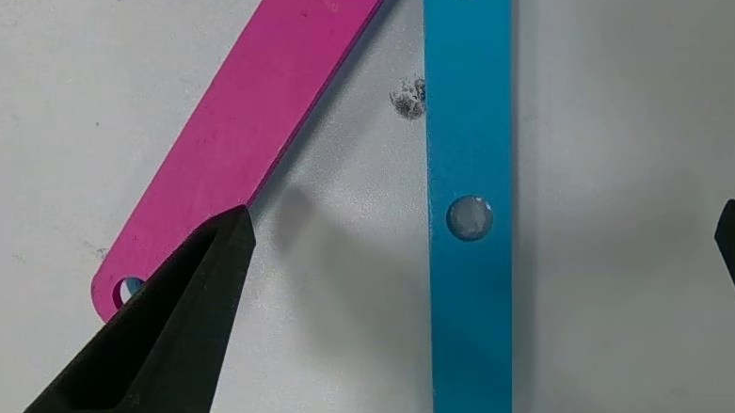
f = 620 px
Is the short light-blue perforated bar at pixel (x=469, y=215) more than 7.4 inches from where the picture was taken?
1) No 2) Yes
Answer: 1
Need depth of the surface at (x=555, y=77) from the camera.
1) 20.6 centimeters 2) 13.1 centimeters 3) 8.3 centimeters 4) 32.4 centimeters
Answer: 2
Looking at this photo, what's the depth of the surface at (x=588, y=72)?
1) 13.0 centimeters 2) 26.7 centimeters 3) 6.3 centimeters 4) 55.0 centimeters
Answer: 1
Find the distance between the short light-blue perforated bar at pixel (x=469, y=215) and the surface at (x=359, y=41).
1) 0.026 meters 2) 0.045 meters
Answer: 2
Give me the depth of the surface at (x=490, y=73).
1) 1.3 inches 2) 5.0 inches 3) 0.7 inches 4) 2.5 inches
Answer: 2
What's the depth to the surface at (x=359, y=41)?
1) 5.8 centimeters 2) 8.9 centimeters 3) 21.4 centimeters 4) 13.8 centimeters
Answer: 4
